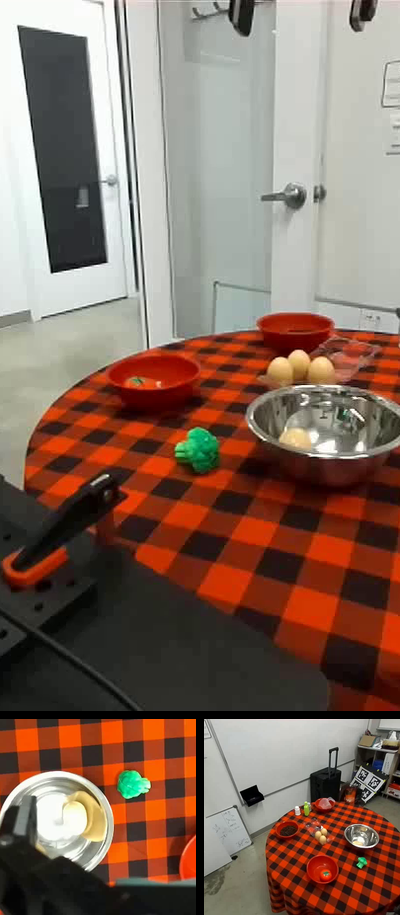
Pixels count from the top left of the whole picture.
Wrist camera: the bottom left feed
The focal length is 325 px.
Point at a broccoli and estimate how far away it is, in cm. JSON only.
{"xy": [132, 784], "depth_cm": 61.8}
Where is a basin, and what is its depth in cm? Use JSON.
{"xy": [27, 783], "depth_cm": 56.8}
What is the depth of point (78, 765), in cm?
63.6
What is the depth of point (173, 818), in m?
0.664
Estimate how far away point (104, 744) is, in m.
0.634
